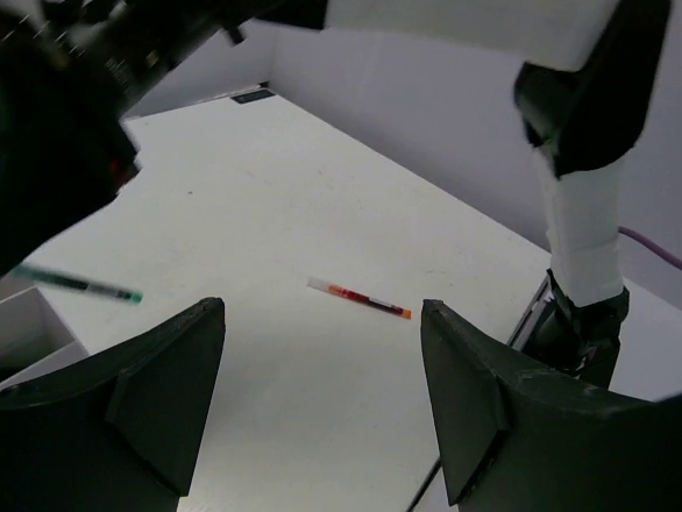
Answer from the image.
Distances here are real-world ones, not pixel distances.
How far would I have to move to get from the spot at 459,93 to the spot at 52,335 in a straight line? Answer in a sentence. Taking depth into account, the spot at 459,93 and the spot at 52,335 are 28.7 inches apart.
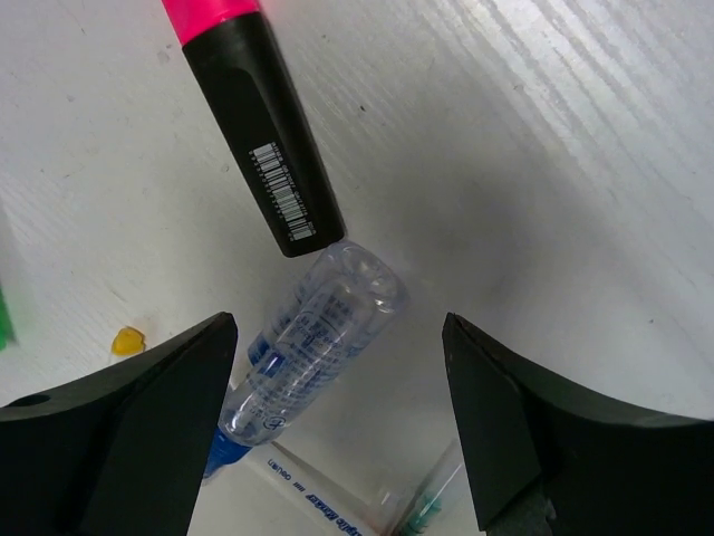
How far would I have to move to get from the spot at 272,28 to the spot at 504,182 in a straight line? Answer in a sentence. Taking depth into account, the spot at 272,28 and the spot at 504,182 are 3.4 inches apart.
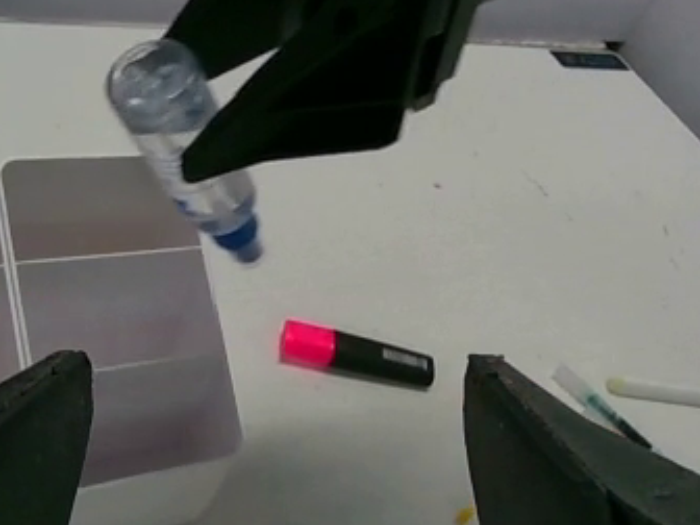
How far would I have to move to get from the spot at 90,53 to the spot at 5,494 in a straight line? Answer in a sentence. Taking depth into account, the spot at 90,53 and the spot at 5,494 are 24.9 inches apart.
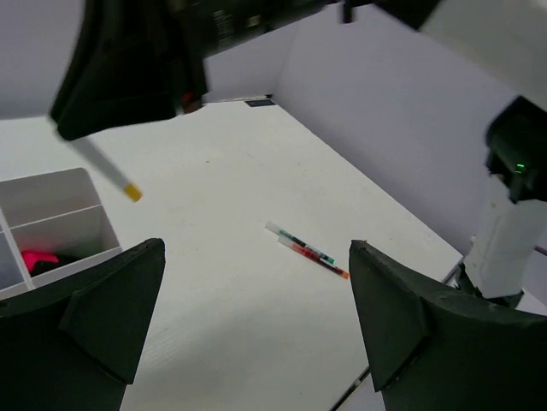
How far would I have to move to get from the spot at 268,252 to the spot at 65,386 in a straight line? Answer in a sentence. Taking depth into account, the spot at 268,252 and the spot at 65,386 are 20.0 inches apart.
